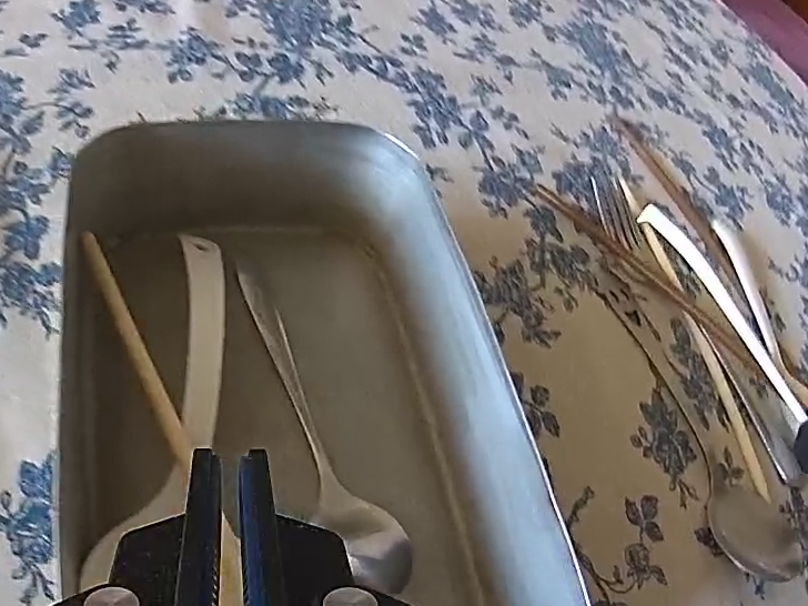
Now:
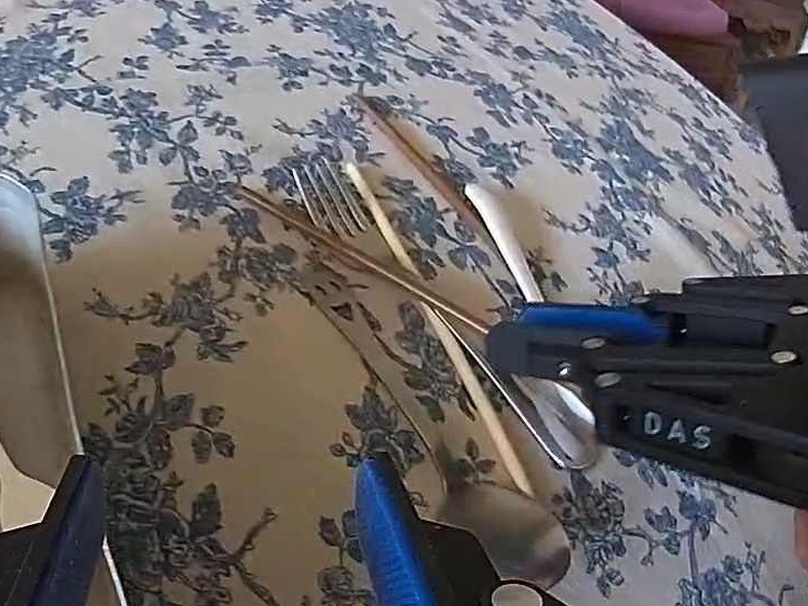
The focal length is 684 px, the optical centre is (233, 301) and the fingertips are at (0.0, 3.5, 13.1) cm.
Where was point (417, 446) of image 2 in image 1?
[692, 446]
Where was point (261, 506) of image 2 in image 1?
[582, 483]
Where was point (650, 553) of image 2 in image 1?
out of view
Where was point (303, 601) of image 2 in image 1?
[614, 571]
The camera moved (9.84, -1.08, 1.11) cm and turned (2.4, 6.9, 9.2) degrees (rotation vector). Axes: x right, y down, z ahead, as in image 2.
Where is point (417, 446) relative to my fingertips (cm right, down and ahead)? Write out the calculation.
In image 1: (692, 446)
Lens distortion: too large to triangulate
Depth by eye ≈ 23.3 cm
Right of the camera ≈ 6.6 cm
Down from the camera ≈ 5.2 cm
From the fingertips = (right, down, depth) - fingertips = (6.6, 5.2, 23.3) - (0.0, 3.5, 13.1) = (6.6, 1.7, 10.2) cm
Would closing now pinch that exact spot? no
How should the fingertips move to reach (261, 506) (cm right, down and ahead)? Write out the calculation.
In image 1: (582, 483)
Lens distortion: too large to triangulate
Depth by eye ≈ 21.5 cm
Right of the camera ≈ 0.9 cm
Down from the camera ≈ 6.7 cm
From the fingertips = (right, down, depth) - fingertips = (0.9, 6.7, 21.5) - (0.0, 3.5, 13.1) = (0.9, 3.2, 8.4) cm
Would closing now pinch that exact spot? no
